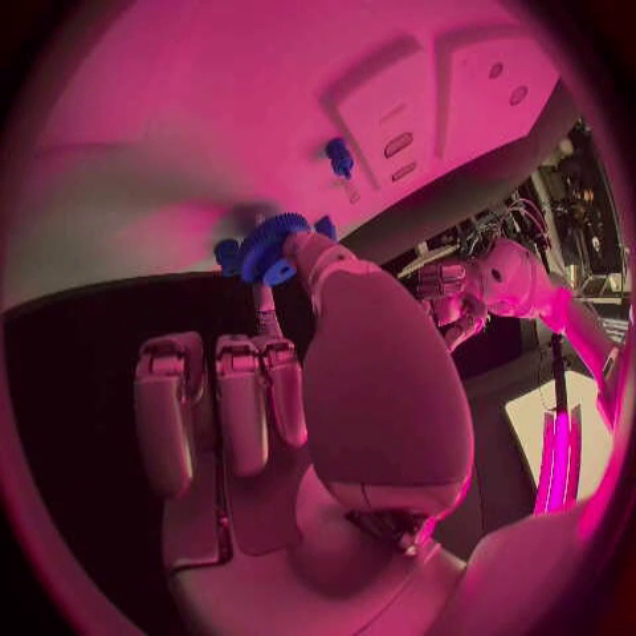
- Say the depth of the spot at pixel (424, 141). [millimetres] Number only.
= 93
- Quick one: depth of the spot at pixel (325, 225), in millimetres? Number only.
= 172
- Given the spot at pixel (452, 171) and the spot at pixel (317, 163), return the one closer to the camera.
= spot at pixel (317, 163)
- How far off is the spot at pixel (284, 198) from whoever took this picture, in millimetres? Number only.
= 122
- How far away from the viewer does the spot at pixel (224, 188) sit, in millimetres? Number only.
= 89
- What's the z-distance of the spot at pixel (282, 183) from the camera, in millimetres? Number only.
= 108
